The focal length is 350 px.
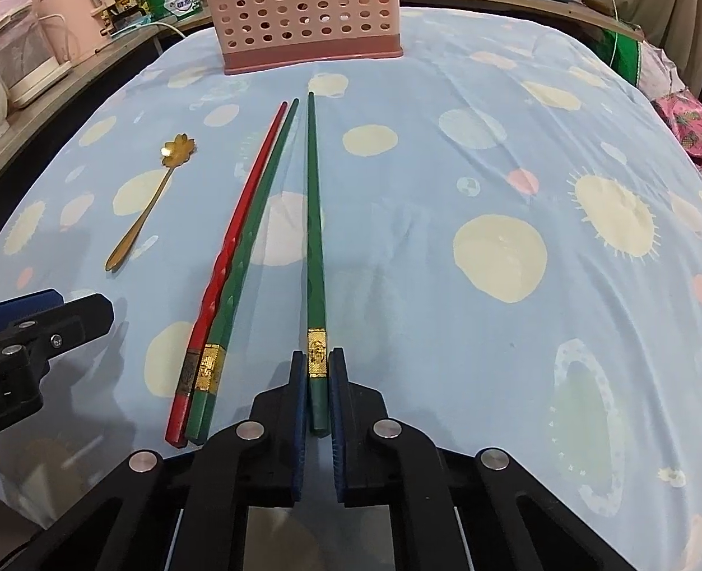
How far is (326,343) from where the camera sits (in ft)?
0.419

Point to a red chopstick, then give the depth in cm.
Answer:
[230, 236], 16.3 cm

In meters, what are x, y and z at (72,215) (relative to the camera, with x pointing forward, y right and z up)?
(0.196, -0.209, 0.053)

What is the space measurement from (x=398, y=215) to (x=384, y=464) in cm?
12.0

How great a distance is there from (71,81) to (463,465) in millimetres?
651

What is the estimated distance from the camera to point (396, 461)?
0.070m

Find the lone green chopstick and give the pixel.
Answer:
(314, 236)

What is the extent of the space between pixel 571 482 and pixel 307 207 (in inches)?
6.70

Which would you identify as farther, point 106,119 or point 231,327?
point 106,119

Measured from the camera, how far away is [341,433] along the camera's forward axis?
8.1cm

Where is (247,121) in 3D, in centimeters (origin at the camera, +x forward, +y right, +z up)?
(22.9, -7.5, 12.2)

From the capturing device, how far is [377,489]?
0.066 m

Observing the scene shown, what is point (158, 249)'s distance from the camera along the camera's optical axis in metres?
0.167

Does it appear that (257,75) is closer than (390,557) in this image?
No

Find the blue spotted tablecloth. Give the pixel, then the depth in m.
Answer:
[512, 169], 0.178 m

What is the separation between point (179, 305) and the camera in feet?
0.480

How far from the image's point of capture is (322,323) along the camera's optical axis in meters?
0.132

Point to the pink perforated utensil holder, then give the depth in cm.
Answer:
(300, 12), 24.2 cm

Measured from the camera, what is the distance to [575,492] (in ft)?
0.295

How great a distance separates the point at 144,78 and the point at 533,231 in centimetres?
46.5

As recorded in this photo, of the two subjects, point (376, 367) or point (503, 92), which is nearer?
point (376, 367)
